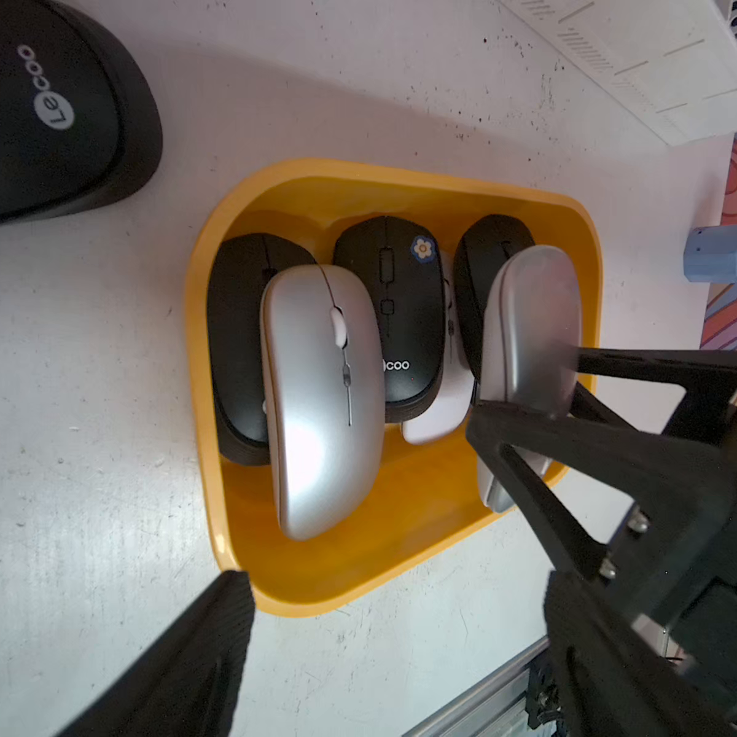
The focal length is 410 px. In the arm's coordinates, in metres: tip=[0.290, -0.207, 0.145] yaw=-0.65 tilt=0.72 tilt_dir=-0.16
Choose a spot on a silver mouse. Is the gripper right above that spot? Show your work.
Silver mouse: at (533, 330)
Going straight down, the gripper lands at: (268, 477)
Error right in the picture ≈ 0.095 m
Error up in the picture ≈ 0.051 m
Picture right, in the arm's axes = (cos(yaw), sin(yaw)) = (cos(-0.65), sin(-0.65)) = (0.796, -0.605)
Picture up, in the arm's axes = (-sin(yaw), cos(yaw)) = (0.605, 0.796)
Move = error right × picture right + error up × picture up = 0.095 × (0.796, -0.605) + 0.051 × (0.605, 0.796) = (0.106, -0.017) m
Target = tip + move = (0.290, -0.207) + (0.106, -0.017) = (0.396, -0.224) m
Length of the move = √(0.106² + (-0.017)²) = 0.107 m
Lined up (within 0.02 m)? 0.107 ≥ 0.02, so no
